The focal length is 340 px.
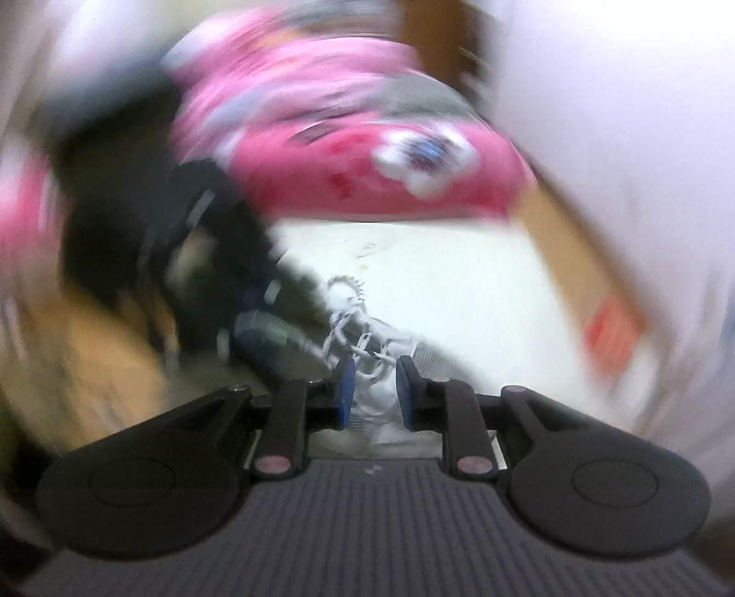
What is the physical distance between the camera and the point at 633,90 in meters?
0.90

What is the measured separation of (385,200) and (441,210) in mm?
154

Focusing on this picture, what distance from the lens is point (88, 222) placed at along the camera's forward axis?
0.12 meters

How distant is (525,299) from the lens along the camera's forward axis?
0.35 metres

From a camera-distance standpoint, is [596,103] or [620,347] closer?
[620,347]

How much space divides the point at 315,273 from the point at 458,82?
10.909 ft

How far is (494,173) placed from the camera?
0.81 m

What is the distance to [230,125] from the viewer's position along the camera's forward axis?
35.34 inches

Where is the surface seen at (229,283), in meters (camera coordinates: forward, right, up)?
(0.190, -0.084, 0.002)

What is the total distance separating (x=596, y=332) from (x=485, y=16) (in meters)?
2.98

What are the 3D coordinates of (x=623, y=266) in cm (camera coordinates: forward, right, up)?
(118.8, 108.1, 8.4)

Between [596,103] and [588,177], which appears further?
[588,177]

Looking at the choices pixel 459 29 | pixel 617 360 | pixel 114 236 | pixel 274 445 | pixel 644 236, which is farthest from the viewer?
pixel 459 29

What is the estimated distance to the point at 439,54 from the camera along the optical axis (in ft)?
8.65

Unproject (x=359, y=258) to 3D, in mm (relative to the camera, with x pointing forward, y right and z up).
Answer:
(404, -14, 33)

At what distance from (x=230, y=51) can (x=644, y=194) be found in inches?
65.76

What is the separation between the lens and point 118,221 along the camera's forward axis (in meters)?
0.14

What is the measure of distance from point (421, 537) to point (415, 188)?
0.87 metres

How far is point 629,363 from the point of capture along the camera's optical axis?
865mm

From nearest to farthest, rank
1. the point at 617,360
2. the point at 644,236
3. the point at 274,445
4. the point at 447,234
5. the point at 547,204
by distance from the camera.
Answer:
the point at 274,445 → the point at 447,234 → the point at 617,360 → the point at 644,236 → the point at 547,204

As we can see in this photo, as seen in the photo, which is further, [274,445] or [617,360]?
[617,360]

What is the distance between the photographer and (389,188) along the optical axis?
85.0cm

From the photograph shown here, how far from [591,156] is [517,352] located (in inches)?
59.27
